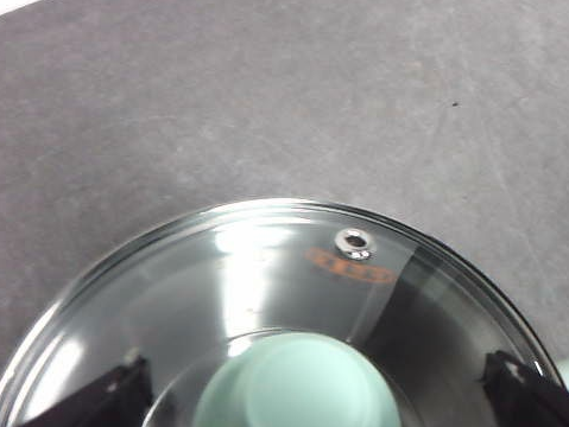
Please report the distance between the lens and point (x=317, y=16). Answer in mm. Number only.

458

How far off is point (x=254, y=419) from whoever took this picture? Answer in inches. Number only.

4.2

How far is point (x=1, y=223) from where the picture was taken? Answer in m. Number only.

0.336

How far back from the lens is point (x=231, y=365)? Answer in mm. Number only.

121

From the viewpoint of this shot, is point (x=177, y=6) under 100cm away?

yes

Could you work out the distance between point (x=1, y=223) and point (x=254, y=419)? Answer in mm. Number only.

283

